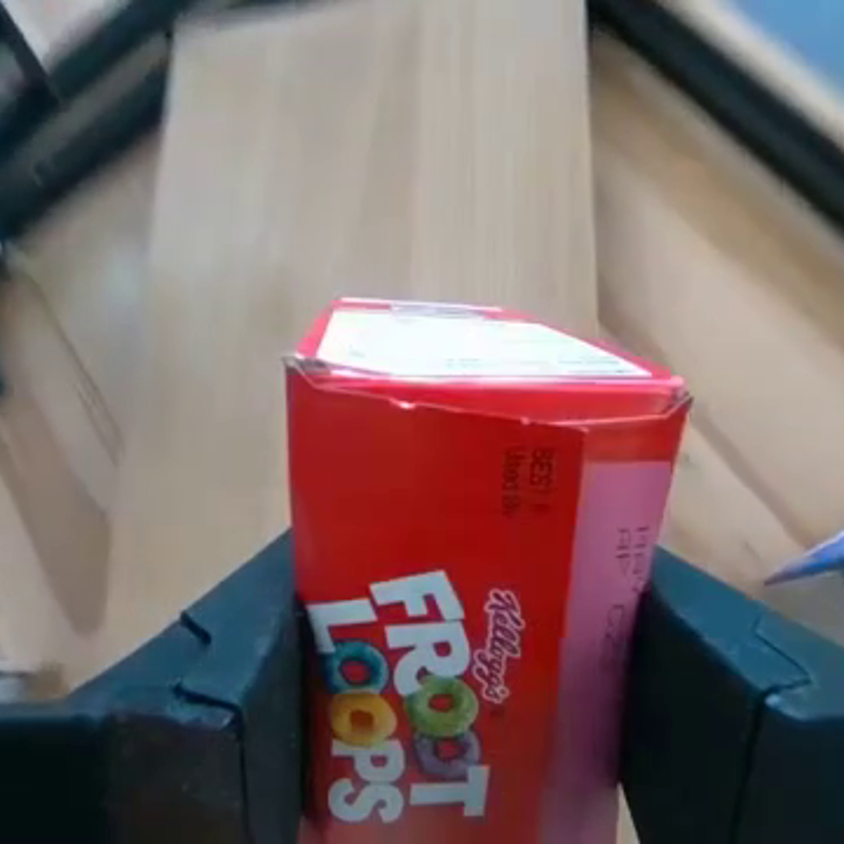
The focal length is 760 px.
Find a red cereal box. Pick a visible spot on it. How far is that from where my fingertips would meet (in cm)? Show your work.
Where the fingertips would meet: pixel (458, 552), depth ≈ 10.9 cm
Red cereal box: pixel (488, 432), depth ≈ 7.1 cm
Forward = object depth - fingertip depth = 7.1 - 10.9 = -3.8 cm
Right of the fingertips ≈ -0.1 cm
Down from the fingertips ≈ -1.8 cm
Straight-line distance = √(forward² + right² + down²) = √((-3.8)² + (-0.1)² + (-1.8)²) = 4.2 cm
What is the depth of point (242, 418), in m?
0.310
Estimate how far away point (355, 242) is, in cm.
31.7
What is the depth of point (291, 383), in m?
0.075
